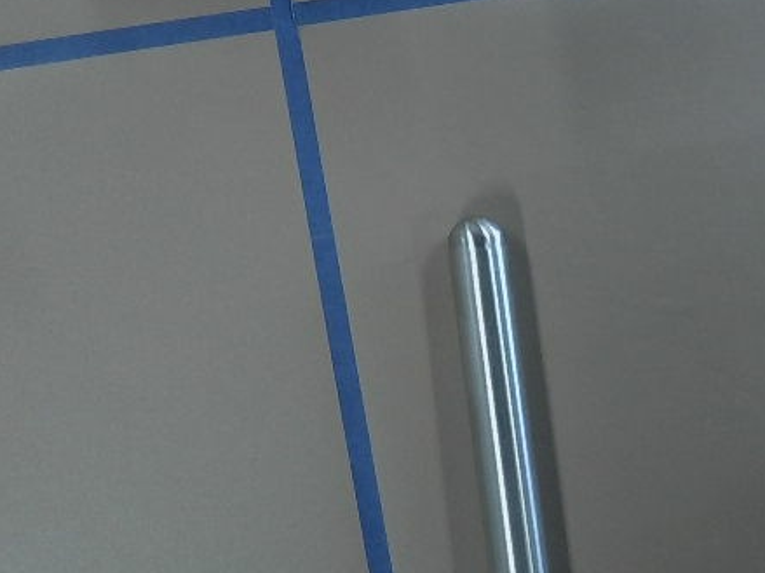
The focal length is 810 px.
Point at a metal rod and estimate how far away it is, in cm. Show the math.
Position in the image: (478, 246)
Edges: (474, 434), (528, 428)
Size in the image = √((528 − 474)² + (434 − 428)²) = 54 px
Actual size ≈ 2.2 cm
Depth = focal length × actual size / size in the image = 810 × 2.2 / 54 = 33.0 cm
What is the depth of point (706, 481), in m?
0.356
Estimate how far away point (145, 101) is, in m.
0.333
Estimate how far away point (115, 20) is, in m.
0.332
